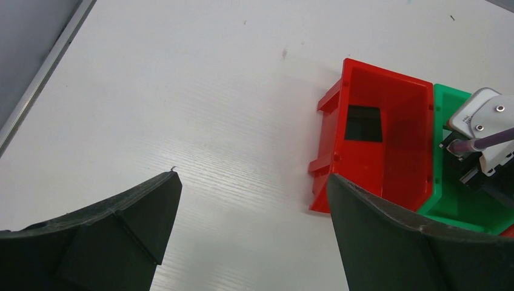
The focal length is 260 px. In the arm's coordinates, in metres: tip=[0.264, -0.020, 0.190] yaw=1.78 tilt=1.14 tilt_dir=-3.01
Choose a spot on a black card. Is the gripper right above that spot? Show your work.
Black card: at (363, 123)
Where the gripper would land: (233, 197)
Gap right in the picture ≈ 0.182 m
Gap up in the picture ≈ 0.107 m
Picture right, in the arm's axes = (cos(yaw), sin(yaw)) = (cos(1.78), sin(1.78)) = (-0.208, 0.978)
Picture up, in the arm's axes = (-sin(yaw), cos(yaw)) = (-0.978, -0.208)
Move = gap right × picture right + gap up × picture up = 0.182 × (-0.208, 0.978) + 0.107 × (-0.978, -0.208) = (-0.143, 0.156) m
Goal = tip + move = (0.264, -0.020) + (-0.143, 0.156) = (0.121, 0.136) m
Length of the move = √((-0.143)² + 0.156²) = 0.212 m
Lined up (within 0.02 m)? 0.212 ≥ 0.02, so no
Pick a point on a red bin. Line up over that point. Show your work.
Red bin: at (323, 164)
Where the gripper would land: (233, 197)
Gap right in the picture ≈ 0.098 m
Gap up in the picture ≈ 0.035 m
Picture right, in the arm's axes = (cos(yaw), sin(yaw)) = (cos(1.78), sin(1.78)) = (-0.208, 0.978)
Picture up, in the arm's axes = (-sin(yaw), cos(yaw)) = (-0.978, -0.208)
Move = gap right × picture right + gap up × picture up = 0.098 × (-0.208, 0.978) + 0.035 × (-0.978, -0.208) = (-0.055, 0.089) m
Goal = tip + move = (0.264, -0.020) + (-0.055, 0.089) = (0.209, 0.069) m
Length of the move = √((-0.055)² + 0.089²) = 0.105 m
Lined up to begin with (within 0.02 m)? 0.105 ≥ 0.02, so no
